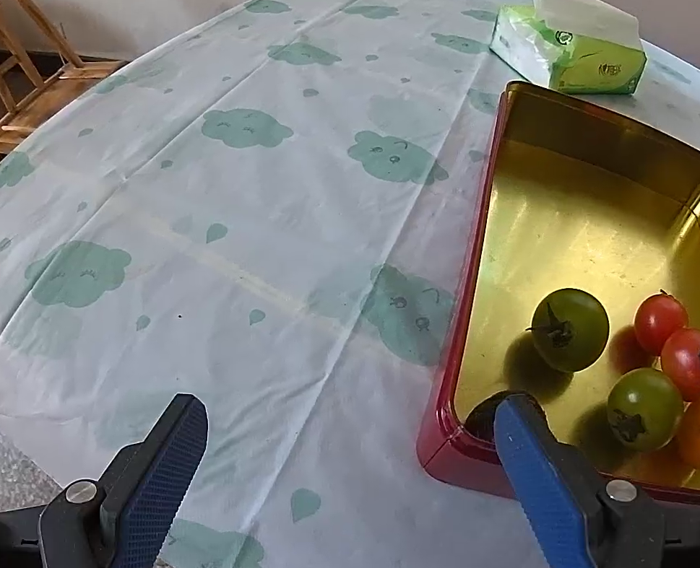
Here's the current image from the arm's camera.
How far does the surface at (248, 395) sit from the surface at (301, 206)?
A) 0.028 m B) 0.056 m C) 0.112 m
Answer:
C
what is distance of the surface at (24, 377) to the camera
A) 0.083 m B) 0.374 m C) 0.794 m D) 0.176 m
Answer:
D
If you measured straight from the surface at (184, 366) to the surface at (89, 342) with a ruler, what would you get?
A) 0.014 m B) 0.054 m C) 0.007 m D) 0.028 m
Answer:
B
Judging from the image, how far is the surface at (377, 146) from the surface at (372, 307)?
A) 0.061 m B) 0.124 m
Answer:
B
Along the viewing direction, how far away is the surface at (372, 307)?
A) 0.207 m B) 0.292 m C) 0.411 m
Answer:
A
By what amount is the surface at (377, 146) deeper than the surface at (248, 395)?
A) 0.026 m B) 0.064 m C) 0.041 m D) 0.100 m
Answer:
D
